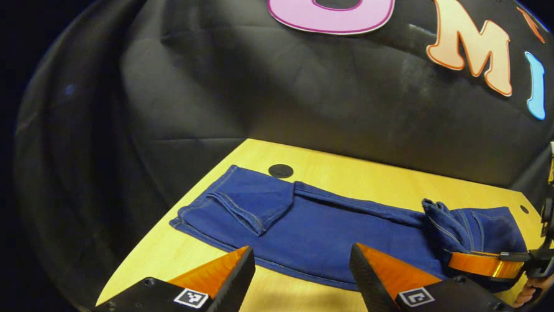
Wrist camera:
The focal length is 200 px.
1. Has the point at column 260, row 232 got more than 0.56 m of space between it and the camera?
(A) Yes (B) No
B
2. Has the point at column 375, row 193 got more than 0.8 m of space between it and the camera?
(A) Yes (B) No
B
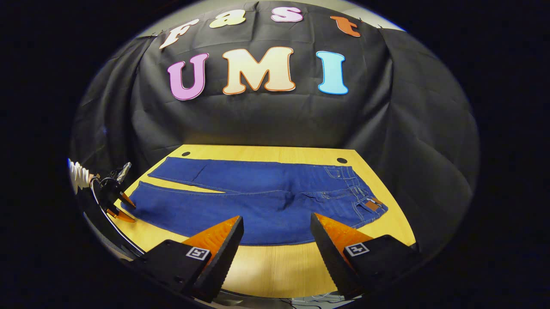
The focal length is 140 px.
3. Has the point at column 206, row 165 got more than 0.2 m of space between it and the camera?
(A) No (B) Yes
B
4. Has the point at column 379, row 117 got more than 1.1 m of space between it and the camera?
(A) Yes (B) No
B
